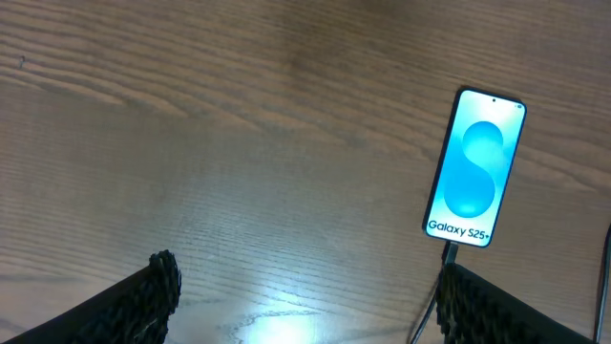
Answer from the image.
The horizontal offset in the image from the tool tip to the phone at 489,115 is 18.6cm right.
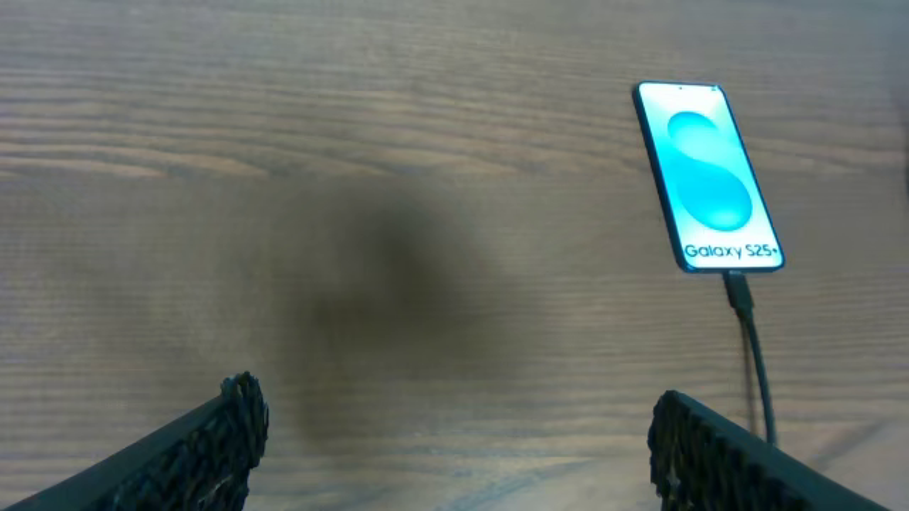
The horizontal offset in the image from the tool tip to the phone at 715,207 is 17.6cm right.
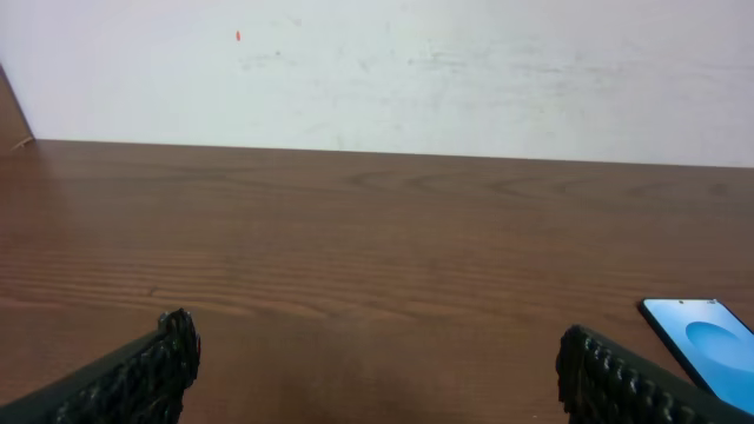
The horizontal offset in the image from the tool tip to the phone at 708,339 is 26.4cm right.
